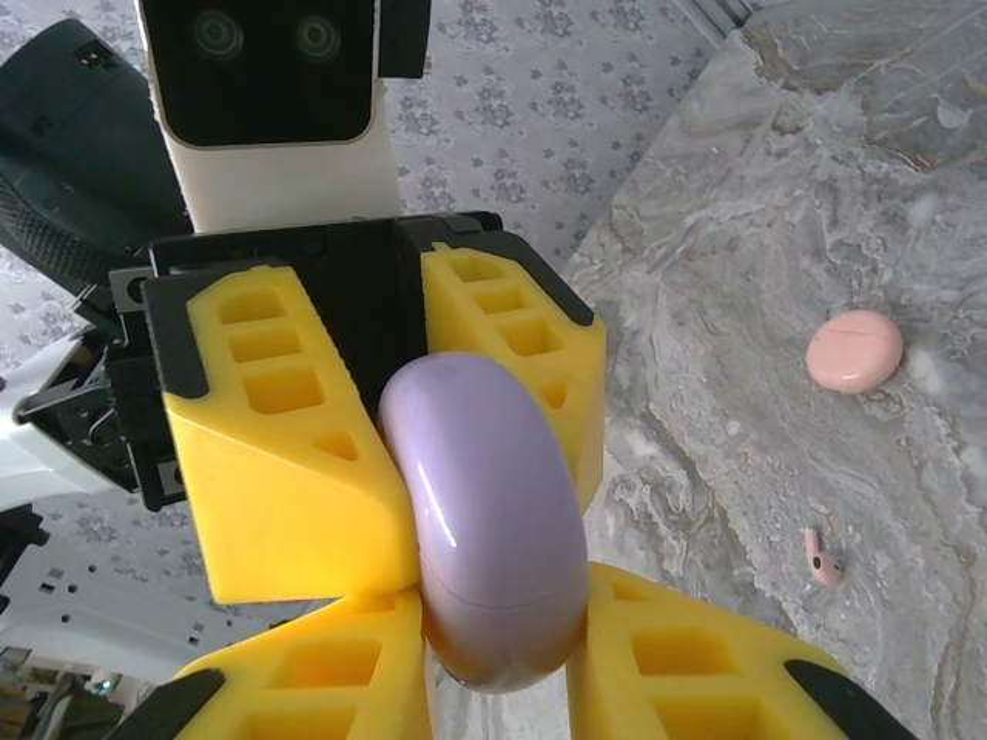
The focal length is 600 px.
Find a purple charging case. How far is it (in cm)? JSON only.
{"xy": [471, 440], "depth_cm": 7.3}
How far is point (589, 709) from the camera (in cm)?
6.7
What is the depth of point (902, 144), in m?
0.393
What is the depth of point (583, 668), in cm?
7.1
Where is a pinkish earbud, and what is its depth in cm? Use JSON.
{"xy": [824, 566], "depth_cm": 29.3}
